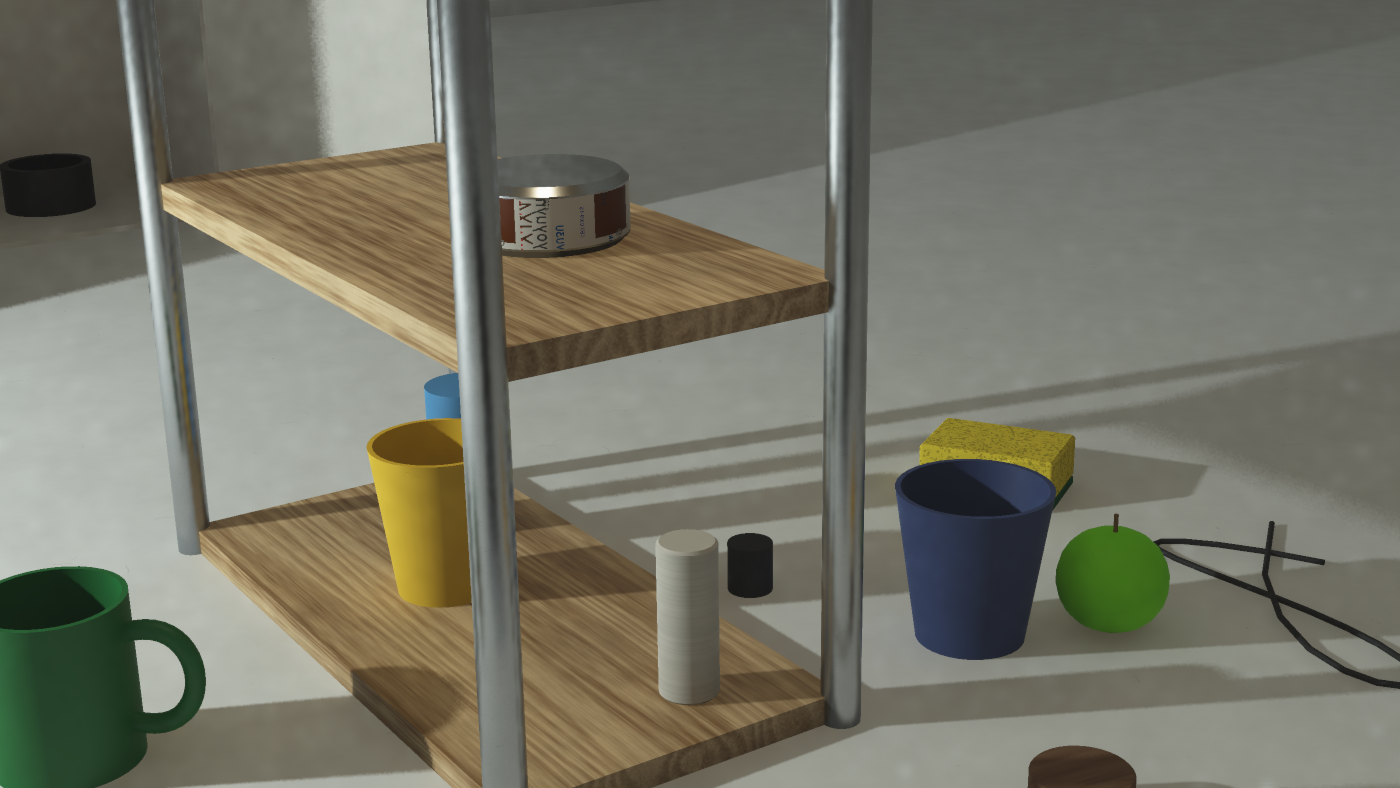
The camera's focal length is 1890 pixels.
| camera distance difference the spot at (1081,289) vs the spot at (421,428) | 61cm |
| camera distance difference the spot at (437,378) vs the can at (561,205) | 24cm |
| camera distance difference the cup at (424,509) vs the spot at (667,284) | 15cm |
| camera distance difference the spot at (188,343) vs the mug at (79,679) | 24cm |
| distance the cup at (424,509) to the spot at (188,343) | 21cm |
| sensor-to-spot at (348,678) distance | 98cm |
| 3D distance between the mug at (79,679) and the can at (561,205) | 32cm |
